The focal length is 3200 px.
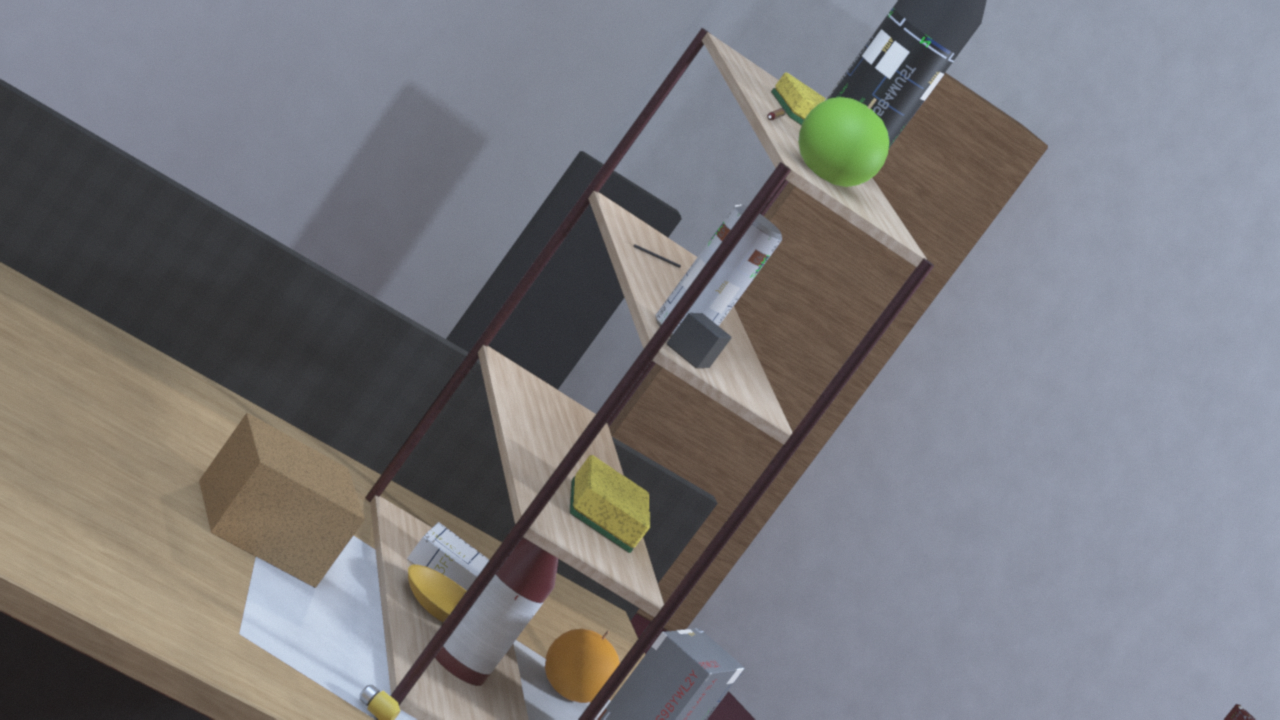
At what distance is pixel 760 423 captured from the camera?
288.4 centimetres

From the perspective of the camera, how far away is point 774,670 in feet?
21.029

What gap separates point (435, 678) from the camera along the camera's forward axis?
9.951ft

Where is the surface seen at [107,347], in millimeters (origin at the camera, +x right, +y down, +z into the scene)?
(-548, -13, 3295)

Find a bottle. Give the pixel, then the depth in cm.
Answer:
[500, 614], 305.6 cm

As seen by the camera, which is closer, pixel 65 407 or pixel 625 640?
pixel 65 407

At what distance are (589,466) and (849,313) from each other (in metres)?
3.318

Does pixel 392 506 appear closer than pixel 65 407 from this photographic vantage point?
No

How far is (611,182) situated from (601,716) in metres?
2.857

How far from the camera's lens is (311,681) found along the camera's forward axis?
2859 millimetres

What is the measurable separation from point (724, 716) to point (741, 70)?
128.80 inches

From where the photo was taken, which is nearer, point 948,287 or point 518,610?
point 518,610

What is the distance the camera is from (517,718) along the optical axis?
10.106 ft

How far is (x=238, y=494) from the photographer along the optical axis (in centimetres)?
301.0

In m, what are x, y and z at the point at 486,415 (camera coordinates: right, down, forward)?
(-0.168, 0.061, 3.503)

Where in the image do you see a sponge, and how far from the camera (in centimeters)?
(609,503), 301.0 centimeters

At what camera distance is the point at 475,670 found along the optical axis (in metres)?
3.073

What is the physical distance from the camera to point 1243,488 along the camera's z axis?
19.361 feet

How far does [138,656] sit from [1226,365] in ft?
11.900
